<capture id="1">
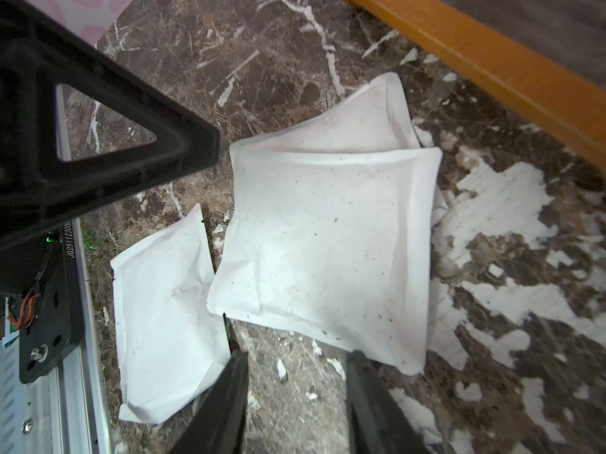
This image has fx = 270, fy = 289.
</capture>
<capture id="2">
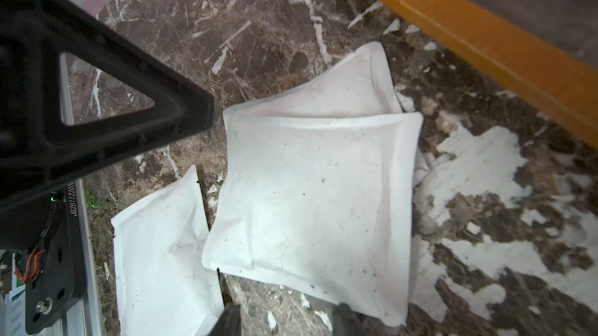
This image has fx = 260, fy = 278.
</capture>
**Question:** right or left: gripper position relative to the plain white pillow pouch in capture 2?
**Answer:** right

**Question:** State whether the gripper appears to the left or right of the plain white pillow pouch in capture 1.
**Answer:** right

